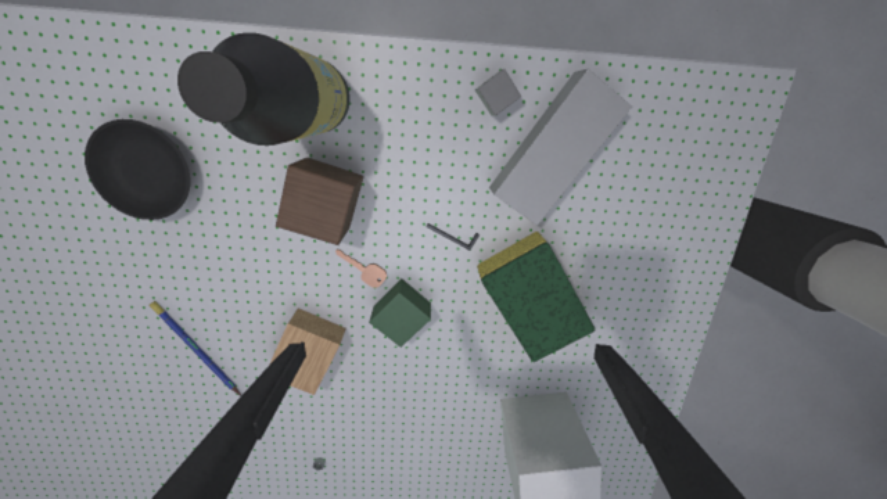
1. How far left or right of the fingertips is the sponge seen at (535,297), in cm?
right by 7.9cm
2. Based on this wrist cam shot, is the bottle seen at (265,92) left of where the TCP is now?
yes
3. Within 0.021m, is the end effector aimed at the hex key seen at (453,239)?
no
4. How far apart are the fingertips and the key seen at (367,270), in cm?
25.9cm
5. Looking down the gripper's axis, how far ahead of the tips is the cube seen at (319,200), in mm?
186mm
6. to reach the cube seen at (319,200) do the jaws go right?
no
